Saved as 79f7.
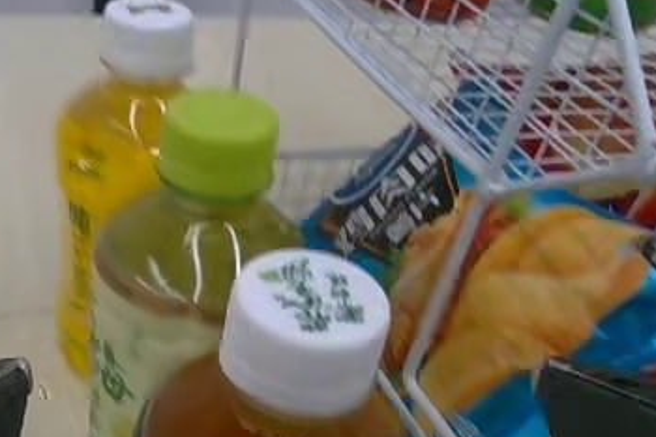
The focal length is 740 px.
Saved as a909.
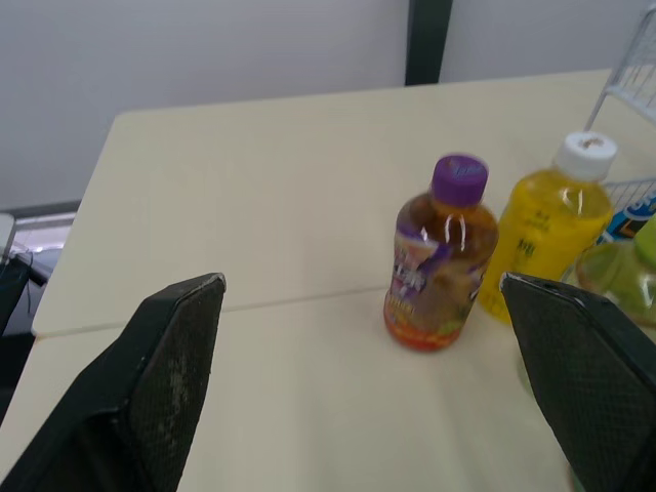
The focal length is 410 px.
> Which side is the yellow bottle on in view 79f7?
Left.
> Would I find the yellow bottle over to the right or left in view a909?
Right.
